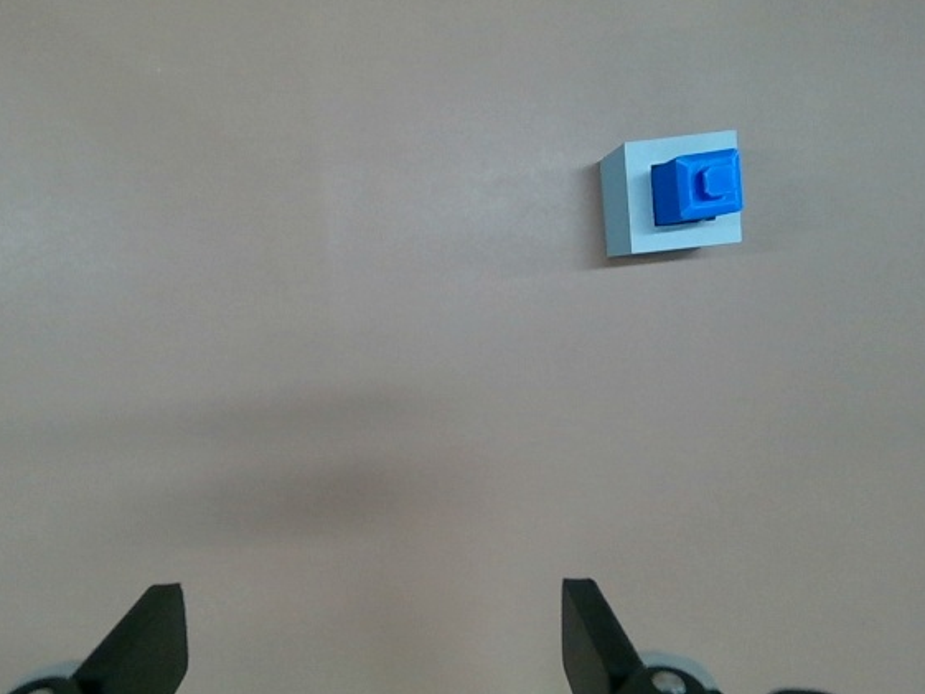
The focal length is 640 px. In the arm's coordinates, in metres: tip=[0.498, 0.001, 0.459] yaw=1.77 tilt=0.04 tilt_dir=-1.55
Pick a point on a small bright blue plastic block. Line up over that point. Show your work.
Small bright blue plastic block: at (696, 185)
Going straight down, the gripper lands at: (431, 355)
Offset right in the image ≈ 0.199 m
Offset up in the image ≈ 0.138 m
Image right, in the arm's axes = (cos(yaw), sin(yaw)) = (cos(1.77), sin(1.77)) = (-0.198, 0.980)
Image up, in the arm's axes = (-sin(yaw), cos(yaw)) = (-0.980, -0.198)
Move = offset right × image right + offset up × image up = 0.199 × (-0.198, 0.980) + 0.138 × (-0.980, -0.198) = (-0.175, 0.168) m
Goal = tip + move = (0.498, 0.001) + (-0.175, 0.168) = (0.323, 0.169) m
Distance to move = √((-0.175)² + 0.168²) = 0.243 m
Lined up to begin with (within 0.02 m)? 0.243 ≥ 0.02, so no
